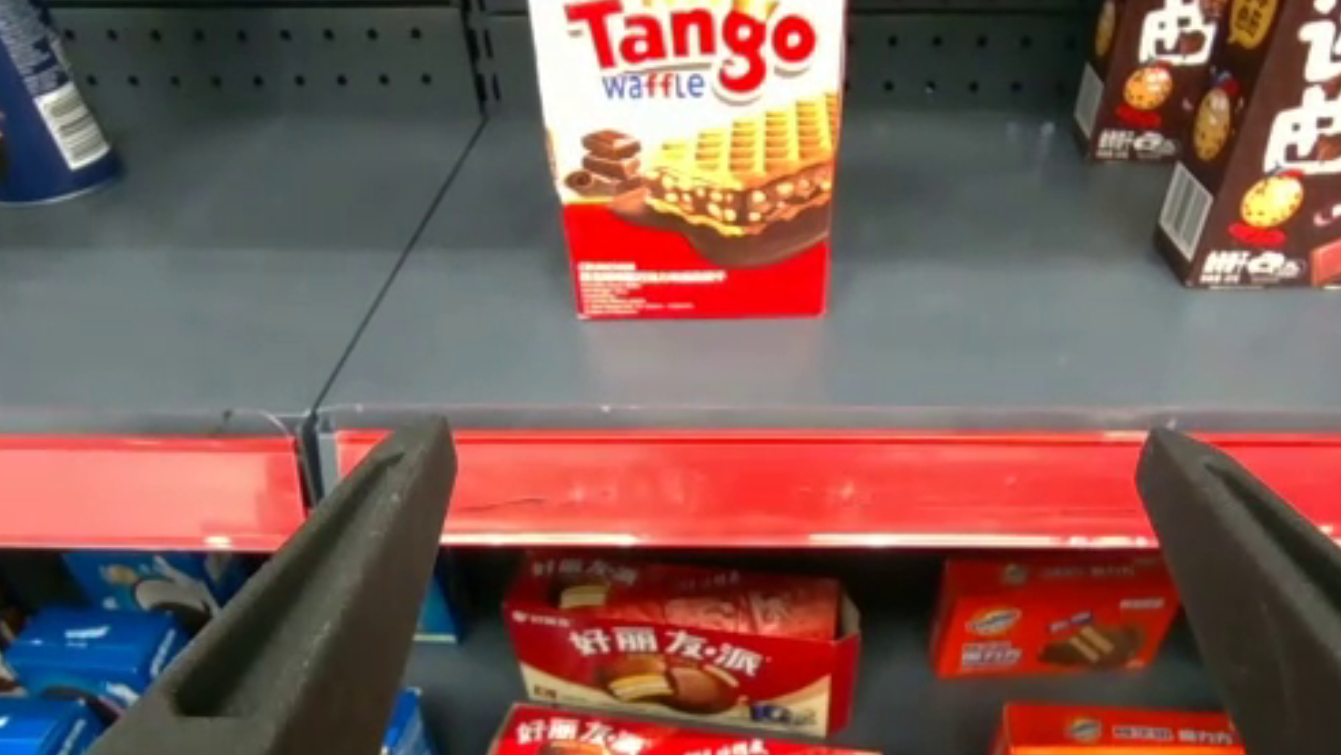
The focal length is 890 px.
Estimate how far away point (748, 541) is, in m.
0.30
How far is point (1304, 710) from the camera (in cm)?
8.7
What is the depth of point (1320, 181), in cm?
32.7
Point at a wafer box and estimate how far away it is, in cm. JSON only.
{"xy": [699, 151], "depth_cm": 30.0}
